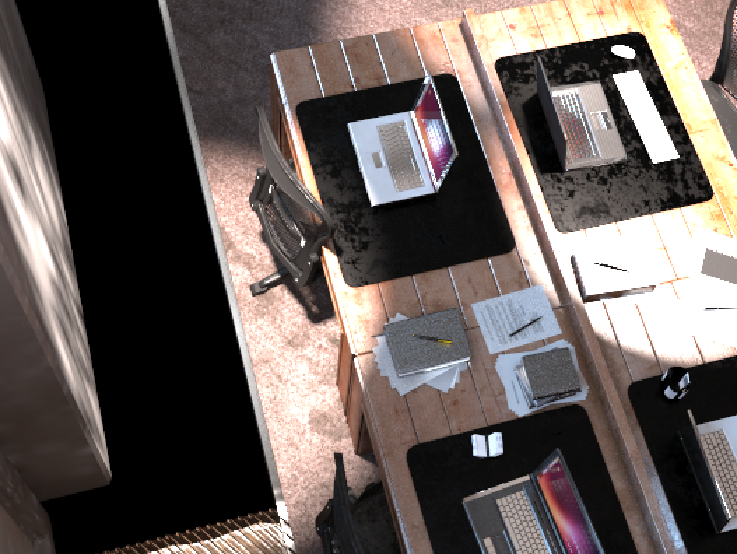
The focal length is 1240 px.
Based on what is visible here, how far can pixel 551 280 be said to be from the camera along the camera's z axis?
15.6 feet

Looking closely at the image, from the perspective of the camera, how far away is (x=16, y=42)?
15.5ft

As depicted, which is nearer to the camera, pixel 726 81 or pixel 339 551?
pixel 339 551

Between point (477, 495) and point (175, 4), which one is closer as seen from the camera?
point (477, 495)

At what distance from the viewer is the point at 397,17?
6.10m

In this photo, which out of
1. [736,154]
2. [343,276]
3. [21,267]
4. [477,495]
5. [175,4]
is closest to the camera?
[21,267]

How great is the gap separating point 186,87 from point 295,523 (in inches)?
83.8

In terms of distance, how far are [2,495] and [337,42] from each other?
221 cm

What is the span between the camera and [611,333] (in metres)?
4.66

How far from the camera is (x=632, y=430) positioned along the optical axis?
4510 mm

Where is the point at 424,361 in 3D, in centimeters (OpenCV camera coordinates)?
(20, 31, 452)

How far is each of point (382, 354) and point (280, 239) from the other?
77cm

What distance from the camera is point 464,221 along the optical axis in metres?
4.82

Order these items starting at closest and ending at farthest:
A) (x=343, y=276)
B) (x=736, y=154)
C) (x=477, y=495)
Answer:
(x=477, y=495)
(x=343, y=276)
(x=736, y=154)

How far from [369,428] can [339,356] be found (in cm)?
49

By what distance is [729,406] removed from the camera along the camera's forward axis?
4559 mm

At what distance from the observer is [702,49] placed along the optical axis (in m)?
6.13

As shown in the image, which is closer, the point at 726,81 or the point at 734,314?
the point at 734,314

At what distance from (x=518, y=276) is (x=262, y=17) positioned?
214 cm

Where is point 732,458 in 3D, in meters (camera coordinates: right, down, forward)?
(1.30, 0.65, 4.43)

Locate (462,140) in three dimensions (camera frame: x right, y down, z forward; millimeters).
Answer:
(378, -550, 4967)

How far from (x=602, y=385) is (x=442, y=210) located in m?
0.92

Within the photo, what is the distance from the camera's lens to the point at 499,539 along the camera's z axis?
4.30m
